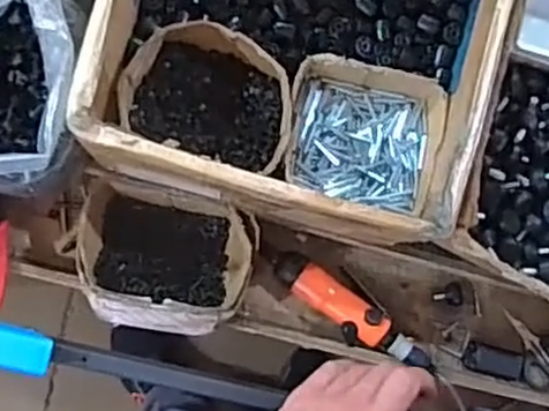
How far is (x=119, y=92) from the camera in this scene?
2.426 feet

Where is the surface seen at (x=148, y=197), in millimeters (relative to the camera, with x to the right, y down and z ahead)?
(-130, -7, 808)

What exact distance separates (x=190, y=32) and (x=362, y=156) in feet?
0.698

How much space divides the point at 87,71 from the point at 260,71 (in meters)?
0.211

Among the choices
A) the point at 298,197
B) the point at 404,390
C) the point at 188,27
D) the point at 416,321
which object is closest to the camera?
the point at 404,390

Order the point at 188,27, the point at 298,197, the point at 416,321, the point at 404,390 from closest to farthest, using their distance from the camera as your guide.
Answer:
the point at 404,390 < the point at 298,197 < the point at 188,27 < the point at 416,321

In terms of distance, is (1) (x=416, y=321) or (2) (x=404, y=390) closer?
(2) (x=404, y=390)

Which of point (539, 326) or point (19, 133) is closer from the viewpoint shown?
point (19, 133)

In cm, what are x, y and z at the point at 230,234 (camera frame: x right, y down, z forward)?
(-4.8, 3.3, 83.5)

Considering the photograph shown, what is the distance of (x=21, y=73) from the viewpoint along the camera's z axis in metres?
0.721

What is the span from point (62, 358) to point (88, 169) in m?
0.299

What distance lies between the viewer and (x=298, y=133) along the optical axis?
0.799 meters

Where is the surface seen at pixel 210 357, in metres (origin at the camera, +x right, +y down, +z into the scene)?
(-0.127, 0.303, 1.505)

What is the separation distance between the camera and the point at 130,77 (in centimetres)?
74.5

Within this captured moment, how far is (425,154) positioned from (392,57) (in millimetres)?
105

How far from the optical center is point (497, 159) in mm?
789

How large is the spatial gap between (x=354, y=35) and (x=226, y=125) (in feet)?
0.544

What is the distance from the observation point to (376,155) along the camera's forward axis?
2.650 feet

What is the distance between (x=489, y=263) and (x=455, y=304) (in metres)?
0.168

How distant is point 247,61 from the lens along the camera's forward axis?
79.6 centimetres

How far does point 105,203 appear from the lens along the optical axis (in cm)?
82.0

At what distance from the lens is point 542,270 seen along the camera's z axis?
78.2 cm
